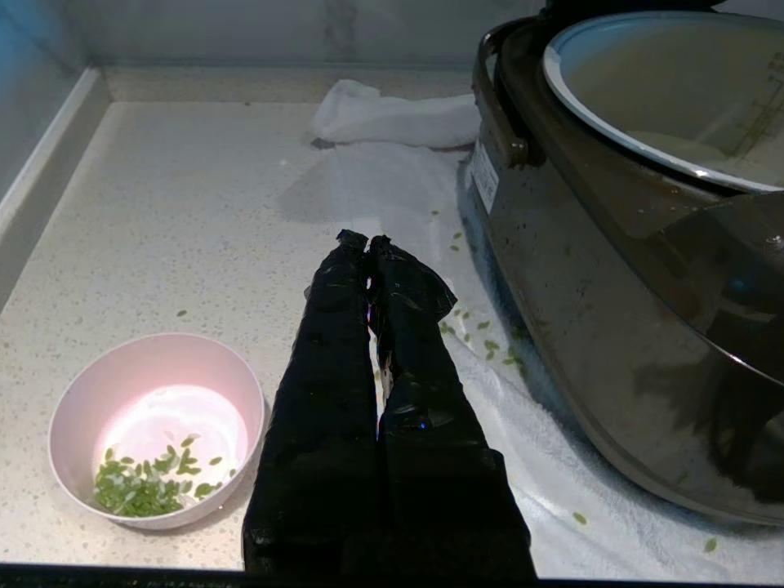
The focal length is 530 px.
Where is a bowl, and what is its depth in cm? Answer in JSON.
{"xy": [167, 393], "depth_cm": 35.3}
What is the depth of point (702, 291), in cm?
20.3
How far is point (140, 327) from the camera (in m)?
0.40
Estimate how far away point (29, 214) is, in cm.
44.8
